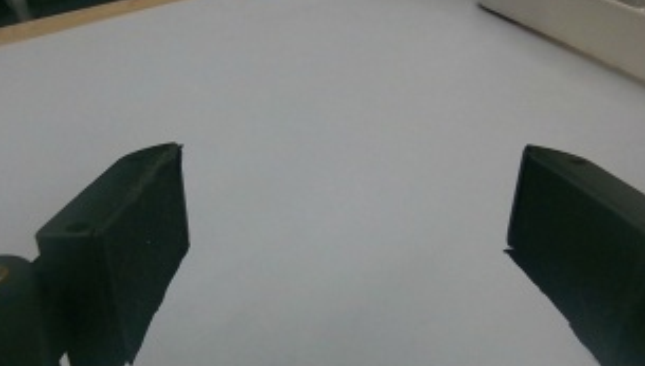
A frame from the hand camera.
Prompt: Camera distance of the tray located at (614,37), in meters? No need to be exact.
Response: About 0.36 meters from the camera.

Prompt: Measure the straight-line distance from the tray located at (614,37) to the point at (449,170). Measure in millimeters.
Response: My estimate is 205 millimeters.

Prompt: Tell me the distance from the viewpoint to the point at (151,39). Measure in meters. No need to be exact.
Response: It's roughly 0.37 meters from the lens.

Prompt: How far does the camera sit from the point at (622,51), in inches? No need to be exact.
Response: It's roughly 14 inches from the lens.

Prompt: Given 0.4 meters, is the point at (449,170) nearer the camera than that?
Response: Yes.

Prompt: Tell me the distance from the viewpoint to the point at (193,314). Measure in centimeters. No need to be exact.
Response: Roughly 19 centimeters.

